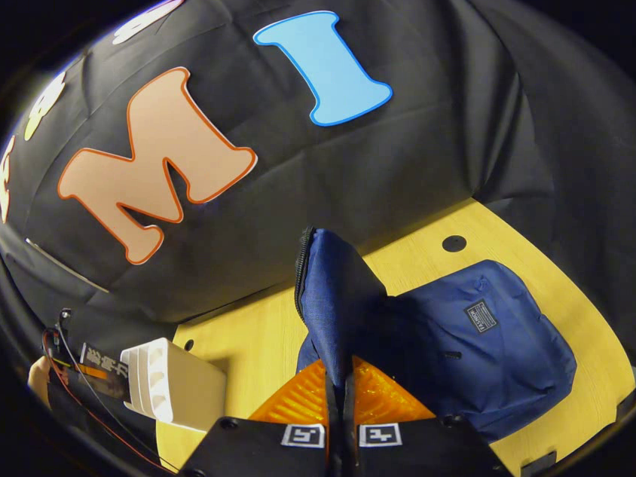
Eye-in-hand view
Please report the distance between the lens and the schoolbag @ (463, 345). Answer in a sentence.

The depth is 0.230m.

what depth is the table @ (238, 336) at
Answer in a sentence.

It's 0.561m away.

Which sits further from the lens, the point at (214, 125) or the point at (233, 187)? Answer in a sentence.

The point at (233, 187) sits farther back.

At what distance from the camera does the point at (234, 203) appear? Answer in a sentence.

It's about 0.437m away.

